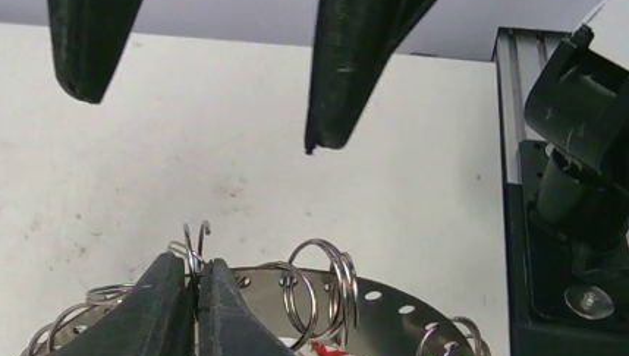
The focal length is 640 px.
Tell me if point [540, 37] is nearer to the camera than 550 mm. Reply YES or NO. NO
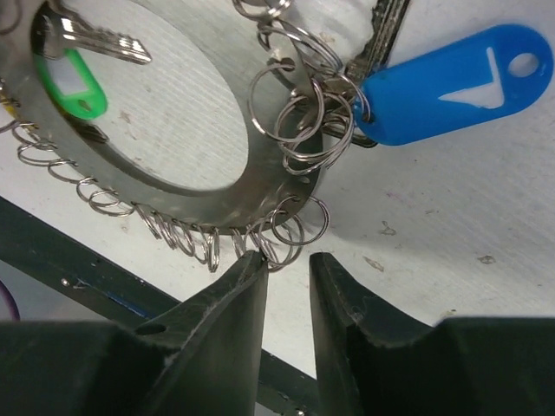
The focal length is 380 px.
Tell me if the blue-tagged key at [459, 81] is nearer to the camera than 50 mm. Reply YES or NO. NO
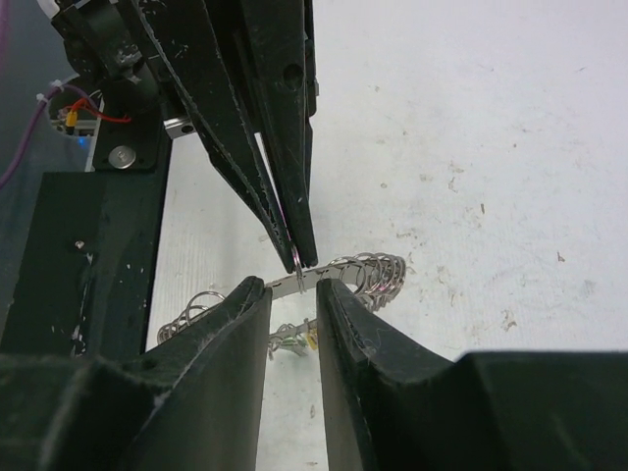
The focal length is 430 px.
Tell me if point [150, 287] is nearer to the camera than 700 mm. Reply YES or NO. YES
